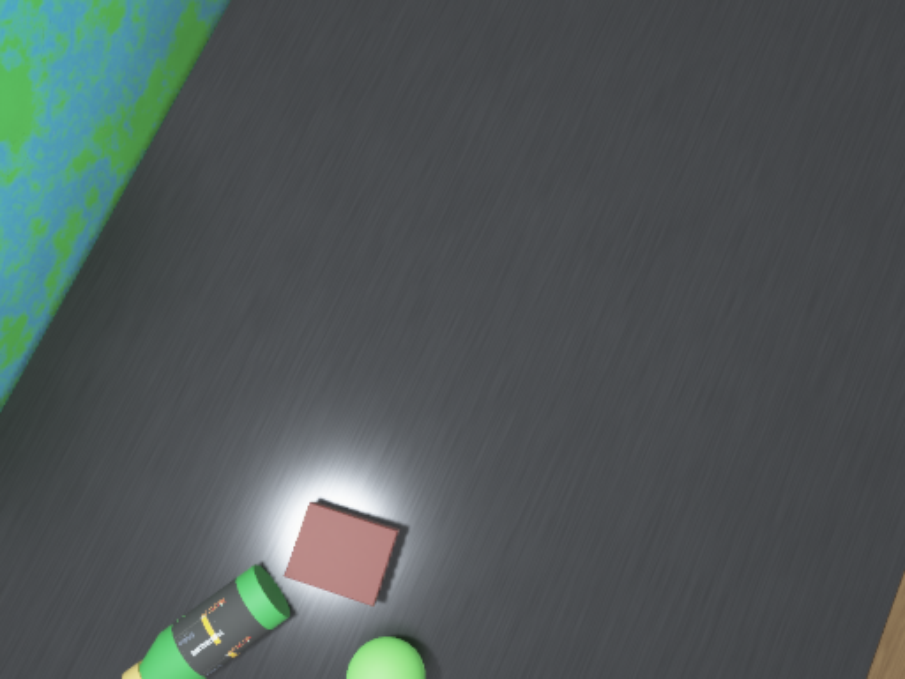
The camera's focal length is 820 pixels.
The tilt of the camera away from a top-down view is 10 degrees.
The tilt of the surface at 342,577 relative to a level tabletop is 0 degrees.
